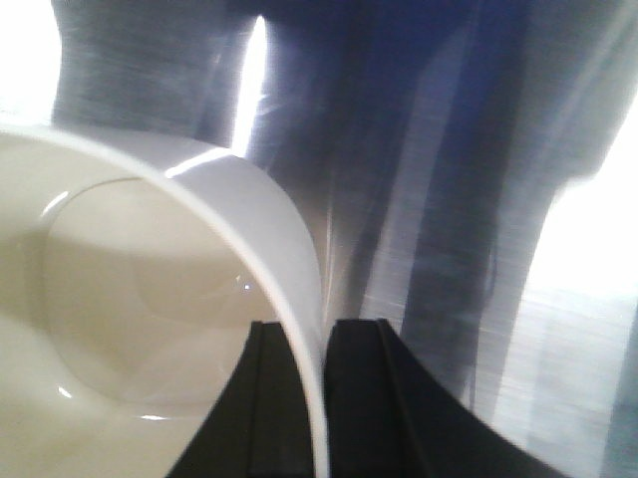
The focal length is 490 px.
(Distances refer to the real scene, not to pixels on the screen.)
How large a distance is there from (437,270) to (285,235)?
141 millimetres

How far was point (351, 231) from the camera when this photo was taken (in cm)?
23.1

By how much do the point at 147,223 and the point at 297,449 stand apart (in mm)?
116

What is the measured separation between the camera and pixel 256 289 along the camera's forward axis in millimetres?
178

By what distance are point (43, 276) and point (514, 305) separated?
0.631 ft

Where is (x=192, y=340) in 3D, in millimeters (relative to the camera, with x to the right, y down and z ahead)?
(-47, 44, 185)

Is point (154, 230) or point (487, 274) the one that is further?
point (487, 274)

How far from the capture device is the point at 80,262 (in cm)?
17.6

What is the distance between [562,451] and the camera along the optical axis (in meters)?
0.237

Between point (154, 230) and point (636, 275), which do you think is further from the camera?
point (636, 275)

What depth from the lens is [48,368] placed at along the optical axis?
18.0 centimetres

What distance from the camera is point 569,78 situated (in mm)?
232

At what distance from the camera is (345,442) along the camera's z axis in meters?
0.074

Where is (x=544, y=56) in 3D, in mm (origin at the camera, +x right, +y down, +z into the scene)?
(106, -78, 232)

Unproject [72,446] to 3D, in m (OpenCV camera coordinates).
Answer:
(-0.083, 0.075, 0.167)

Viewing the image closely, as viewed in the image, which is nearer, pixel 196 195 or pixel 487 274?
pixel 196 195

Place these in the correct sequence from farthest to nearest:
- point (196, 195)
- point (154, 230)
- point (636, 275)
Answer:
1. point (636, 275)
2. point (154, 230)
3. point (196, 195)

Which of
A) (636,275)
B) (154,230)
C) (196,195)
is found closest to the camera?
(196,195)

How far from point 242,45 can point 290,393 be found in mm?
188

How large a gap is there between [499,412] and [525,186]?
0.107 metres

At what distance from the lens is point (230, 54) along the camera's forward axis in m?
0.232

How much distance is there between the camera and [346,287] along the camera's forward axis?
23.2 cm
